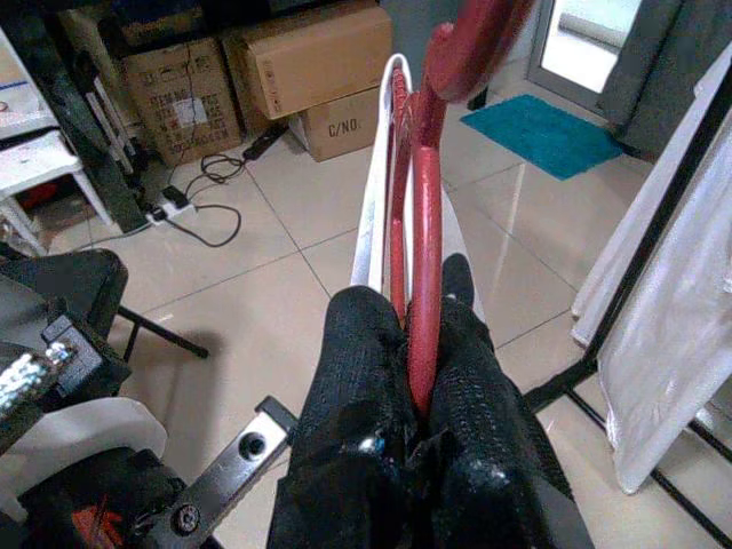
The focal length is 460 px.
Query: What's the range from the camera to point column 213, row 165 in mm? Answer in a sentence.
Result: Point column 213, row 165 is at a depth of 1629 mm.
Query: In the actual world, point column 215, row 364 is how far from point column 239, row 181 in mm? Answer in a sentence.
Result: The Euclidean distance from point column 215, row 364 to point column 239, row 181 measures 703 mm.
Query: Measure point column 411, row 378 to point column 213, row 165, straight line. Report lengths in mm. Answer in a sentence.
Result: The estimated distance from point column 213, row 165 to point column 411, row 378 is 1696 mm.
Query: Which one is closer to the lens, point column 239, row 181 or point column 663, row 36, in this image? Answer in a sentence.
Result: The nearer to the camera, of point column 239, row 181 and point column 663, row 36, is point column 663, row 36.
